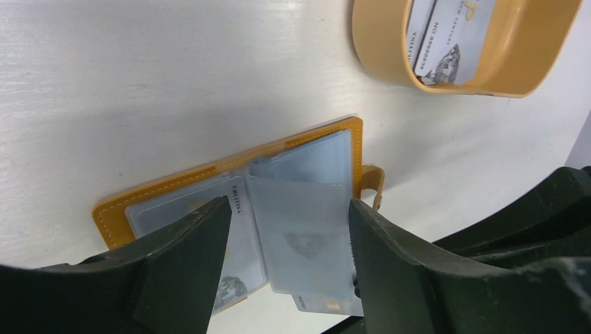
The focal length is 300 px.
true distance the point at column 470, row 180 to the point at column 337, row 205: 25.4 cm
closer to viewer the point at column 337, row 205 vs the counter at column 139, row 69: the counter at column 139, row 69
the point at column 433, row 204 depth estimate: 31.6 cm
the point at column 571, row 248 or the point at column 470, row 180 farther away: the point at column 470, row 180
